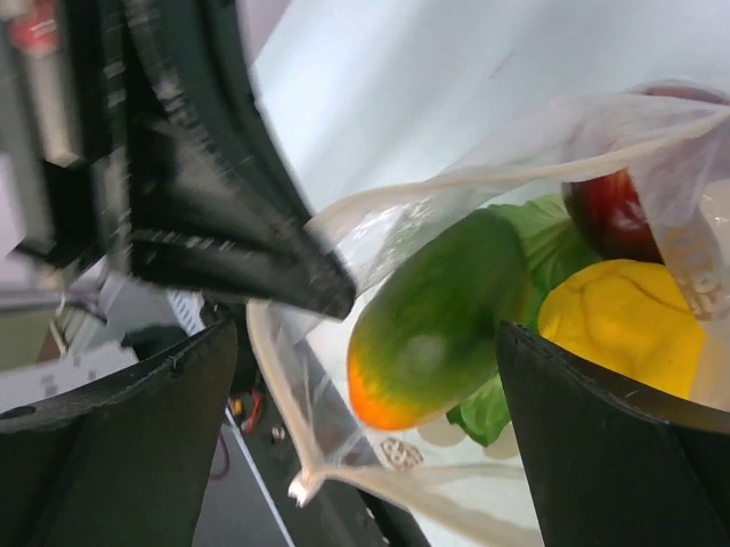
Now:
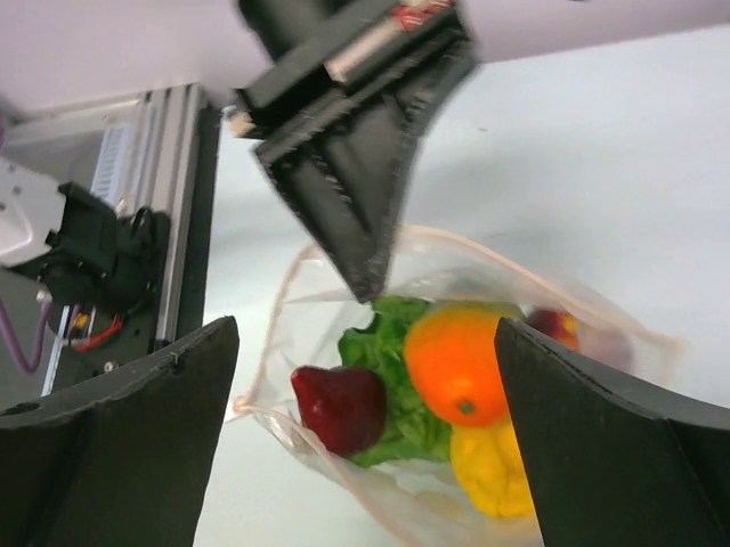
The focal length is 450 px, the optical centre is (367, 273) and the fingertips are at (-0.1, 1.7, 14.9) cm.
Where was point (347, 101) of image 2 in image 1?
[114, 167]
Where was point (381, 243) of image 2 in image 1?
[302, 257]
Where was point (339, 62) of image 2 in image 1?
[52, 144]
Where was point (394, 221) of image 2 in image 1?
[295, 225]
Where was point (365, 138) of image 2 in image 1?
[188, 170]
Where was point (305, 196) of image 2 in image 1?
[202, 268]
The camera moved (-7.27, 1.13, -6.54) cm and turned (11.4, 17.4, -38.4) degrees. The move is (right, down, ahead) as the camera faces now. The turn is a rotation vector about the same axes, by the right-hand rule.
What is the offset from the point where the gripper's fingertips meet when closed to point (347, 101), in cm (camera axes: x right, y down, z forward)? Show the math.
In image 1: (114, 167)
Lens distortion: small
Corrected for the turn = (114, 167) rotated by (-11.4, -17.4, 38.4) degrees = (51, 41)
Shift in x = 51 - 347 = -296 px
Pixels from centre = 51 - 367 = -316 px
Depth = (focal length · move right - pixels from centre · move ahead) / shift = (450 · (-7.27) - (-316) · (-6.54)) / (-296) = (-3271.5 - 2066.64) / (-296) = -5338.14 / (-296) = 18.0 cm
Right of the camera = (x - centre x) · depth / focal length = (347 - 367) · 18.0 / 450 = -0.8 cm
Down from the camera = (y - centre y) · depth / focal length = (101 - 273) · 18.0 / 450 = -6.9 cm
From the fingertips = (right, down, depth) - fingertips = (-0.8, -6.9, 18.0) - (-0.1, 1.7, 14.9) = (-0.7, -8.6, 3.1) cm
Between the fingers? no
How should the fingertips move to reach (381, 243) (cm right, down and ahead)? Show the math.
In image 1: (302, 257)
Lens distortion: small
Corrected for the turn = (302, 257) rotated by (-11.4, -17.4, 38.4) degrees = (158, 255)
Shift in x = 158 - 381 = -223 px
Pixels from centre = 158 - 367 = -209 px
Depth = (focal length · move right - pixels from centre · move ahead) / shift = (450 · (-7.27) - (-209) · (-6.54)) / (-223) = (-3271.5 - 1366.86) / (-223) = -4638.36 / (-223) = 20.8 cm
Right of the camera = (x - centre x) · depth / focal length = (381 - 367) · 20.8 / 450 = 0.6 cm
Down from the camera = (y - centre y) · depth / focal length = (243 - 273) · 20.8 / 450 = -1.4 cm
From the fingertips = (right, down, depth) - fingertips = (0.6, -1.4, 20.8) - (-0.1, 1.7, 14.9) = (0.7, -3.1, 5.9) cm
Between the fingers? no
